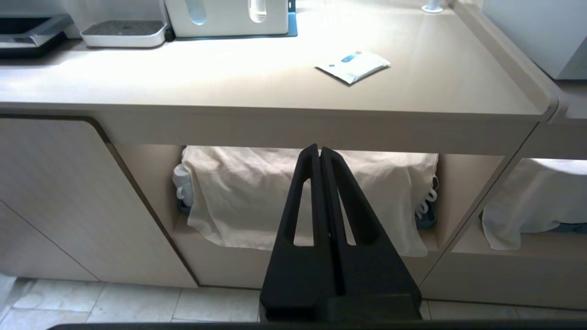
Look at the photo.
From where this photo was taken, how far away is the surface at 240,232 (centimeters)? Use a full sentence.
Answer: Looking through the camera, the surface at 240,232 is about 91.0 cm away.
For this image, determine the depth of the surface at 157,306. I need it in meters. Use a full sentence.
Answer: The surface at 157,306 lies at roughly 1.160 m from the camera.
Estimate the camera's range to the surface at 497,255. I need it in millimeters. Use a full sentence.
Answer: The distance between the lens and the surface at 497,255 is 858 mm.
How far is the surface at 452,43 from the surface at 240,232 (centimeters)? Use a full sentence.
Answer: A string stretched from the surface at 452,43 to the surface at 240,232 would measure 75.4 cm.
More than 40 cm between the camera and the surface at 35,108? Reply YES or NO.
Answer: YES.
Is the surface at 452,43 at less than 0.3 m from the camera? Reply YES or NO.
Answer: NO.
